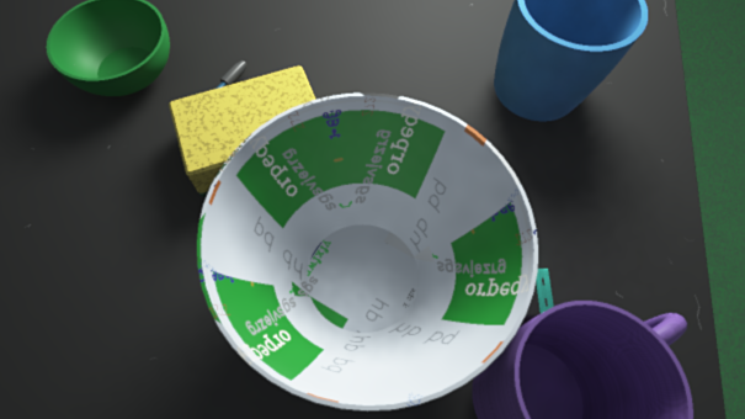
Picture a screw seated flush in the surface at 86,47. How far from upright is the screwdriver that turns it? 52 deg
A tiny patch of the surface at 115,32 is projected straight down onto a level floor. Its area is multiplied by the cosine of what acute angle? 50 deg
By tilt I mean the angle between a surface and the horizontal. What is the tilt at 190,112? 0 deg
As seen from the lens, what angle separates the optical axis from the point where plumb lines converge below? 26 deg
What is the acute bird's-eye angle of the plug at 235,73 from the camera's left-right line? 59 deg
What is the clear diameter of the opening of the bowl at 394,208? 172 mm
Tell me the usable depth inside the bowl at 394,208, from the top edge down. 85 mm
